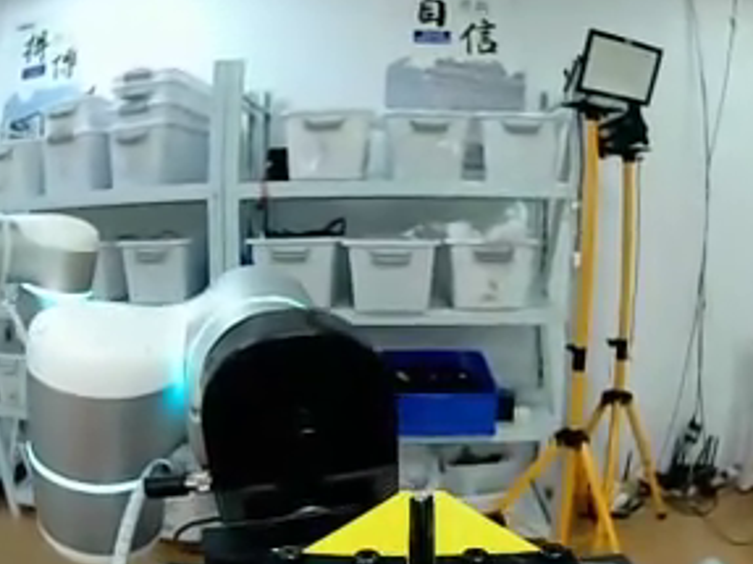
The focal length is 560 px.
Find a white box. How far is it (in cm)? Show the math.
Pixel: (389, 268)
Edge pixels: (352, 275), (431, 275)
Size in pixels = 431 - 352 = 79 px
Actual size ~ 24.4 cm
Distance = focal length * actual size / size in pixels = 560 * 24.4 / 79 = 173.0 cm
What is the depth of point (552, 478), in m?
2.038
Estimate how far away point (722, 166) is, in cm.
235.0
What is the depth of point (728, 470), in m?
2.479
